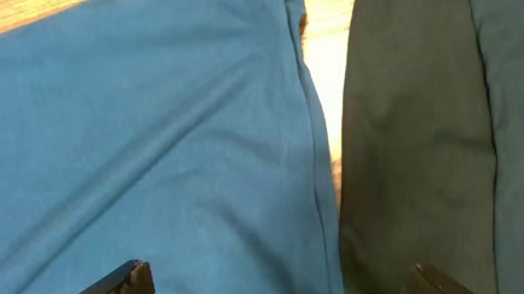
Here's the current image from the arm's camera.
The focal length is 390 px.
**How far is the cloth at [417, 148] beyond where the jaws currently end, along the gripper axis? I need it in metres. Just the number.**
0.156

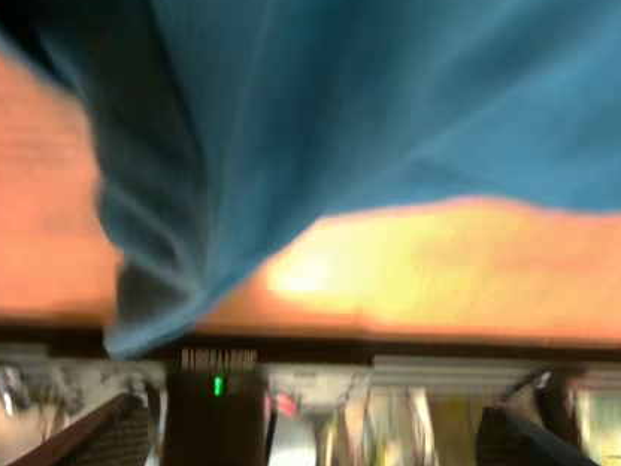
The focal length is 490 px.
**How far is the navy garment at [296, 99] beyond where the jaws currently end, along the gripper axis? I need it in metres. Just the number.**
0.094

